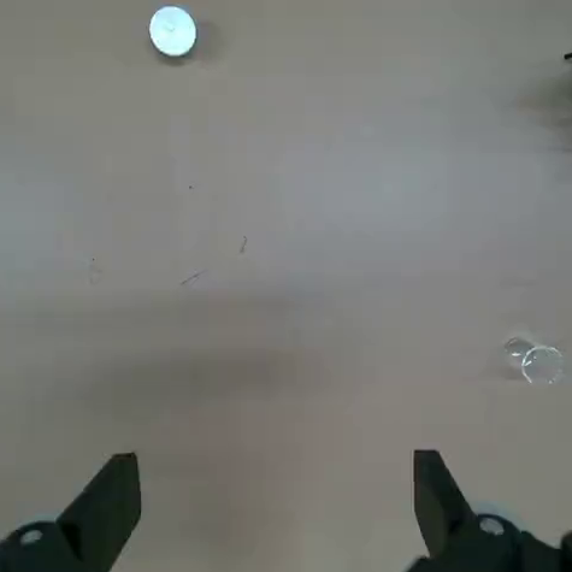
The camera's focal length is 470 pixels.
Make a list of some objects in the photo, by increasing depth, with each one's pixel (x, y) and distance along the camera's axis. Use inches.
- white round lid: [174, 31], 20.7 in
- clear glass cup: [538, 363], 24.2 in

